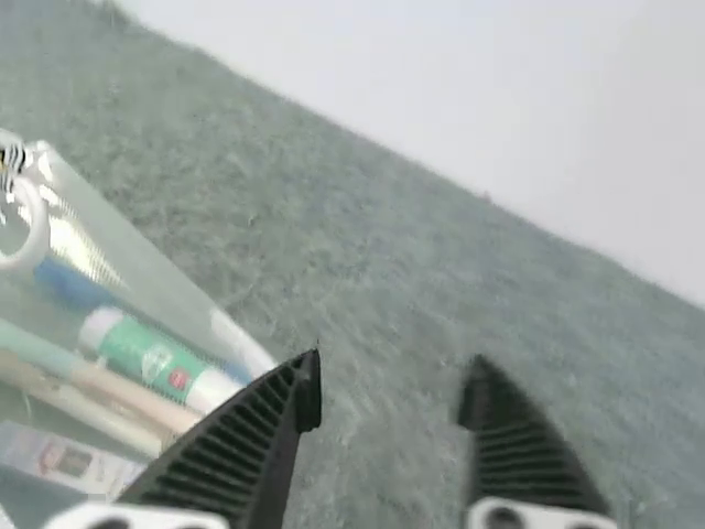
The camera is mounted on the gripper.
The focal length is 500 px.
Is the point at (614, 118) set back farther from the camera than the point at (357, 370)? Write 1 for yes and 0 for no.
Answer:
1
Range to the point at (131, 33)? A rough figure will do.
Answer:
45cm
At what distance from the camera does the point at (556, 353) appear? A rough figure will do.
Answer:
33cm
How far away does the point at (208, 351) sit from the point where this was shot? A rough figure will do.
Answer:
25cm
